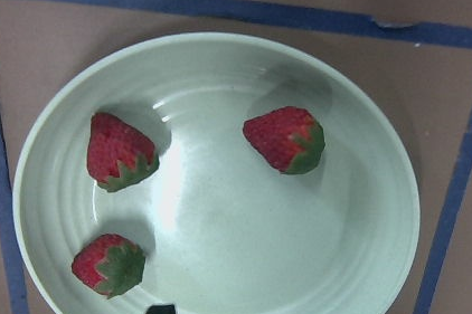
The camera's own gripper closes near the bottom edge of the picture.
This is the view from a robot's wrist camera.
Still short of the plate at (254, 254) after the jaws advance 7 in straight ahead?
=> No.
Looking at the gripper, is the plate at (254, 254) off to its left or its right?
=> Left.
